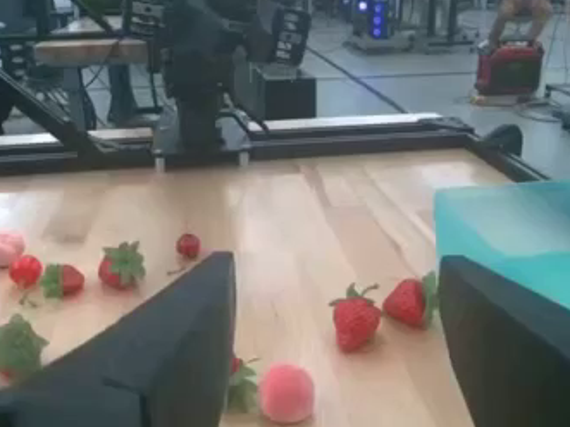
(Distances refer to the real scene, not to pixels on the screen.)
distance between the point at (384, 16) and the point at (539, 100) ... 155 centimeters.
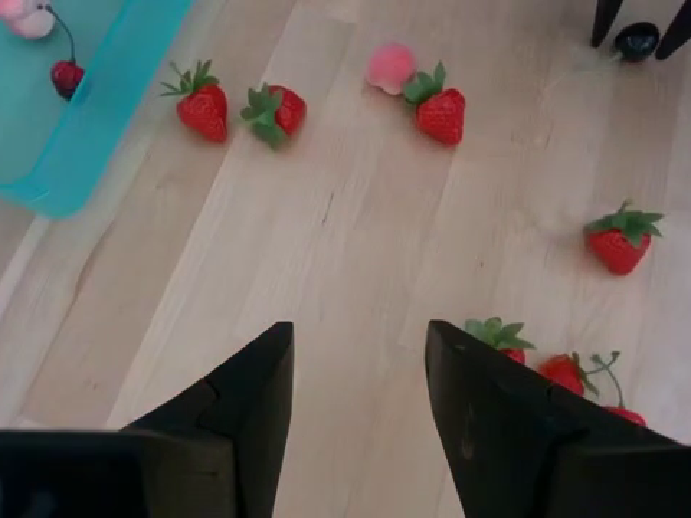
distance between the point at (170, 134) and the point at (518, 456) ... 29 centimeters.
